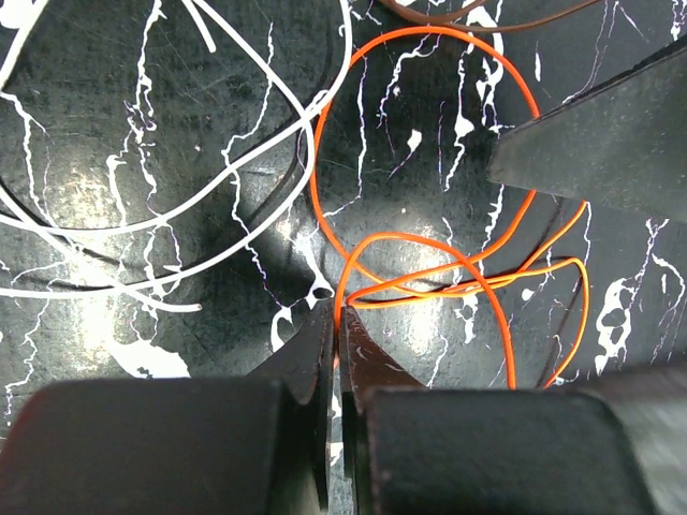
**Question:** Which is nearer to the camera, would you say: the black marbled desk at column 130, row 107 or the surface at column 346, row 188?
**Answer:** the black marbled desk at column 130, row 107

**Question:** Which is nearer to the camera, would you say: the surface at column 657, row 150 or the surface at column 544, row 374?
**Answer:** the surface at column 657, row 150

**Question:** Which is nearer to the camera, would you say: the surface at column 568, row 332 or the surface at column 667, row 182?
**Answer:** the surface at column 667, row 182

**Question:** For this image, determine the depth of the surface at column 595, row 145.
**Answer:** 11.6 cm

